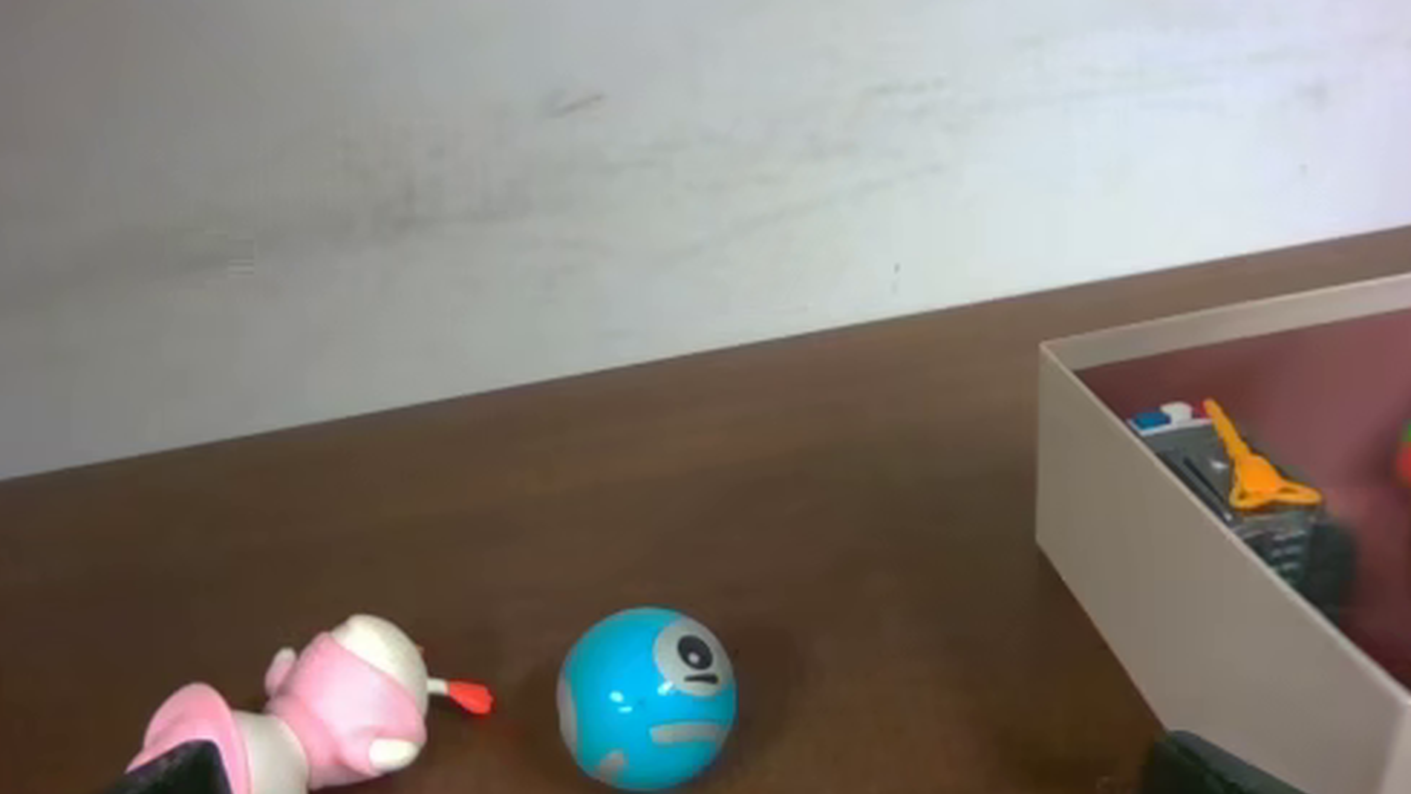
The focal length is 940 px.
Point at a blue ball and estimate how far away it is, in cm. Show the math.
Position in the image: (644, 679)
Endpoints: (646, 610), (646, 789)
Apparent size = 789 − 610 = 179 px
Actual size ≈ 5.5 cm
Depth = focal length × actual size / apparent size = 940 × 5.5 / 179 = 28.9 cm
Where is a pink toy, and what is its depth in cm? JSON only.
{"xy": [336, 731], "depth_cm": 32.1}
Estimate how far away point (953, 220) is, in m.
0.60
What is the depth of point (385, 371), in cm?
62.8
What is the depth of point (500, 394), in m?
0.63
